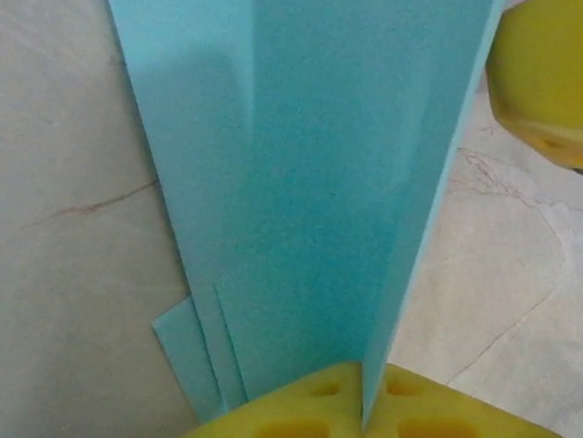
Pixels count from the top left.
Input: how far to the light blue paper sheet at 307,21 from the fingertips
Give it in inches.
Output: 2.6
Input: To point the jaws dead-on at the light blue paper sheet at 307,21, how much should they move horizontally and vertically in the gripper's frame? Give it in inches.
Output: left: 0.4, up: 2.4
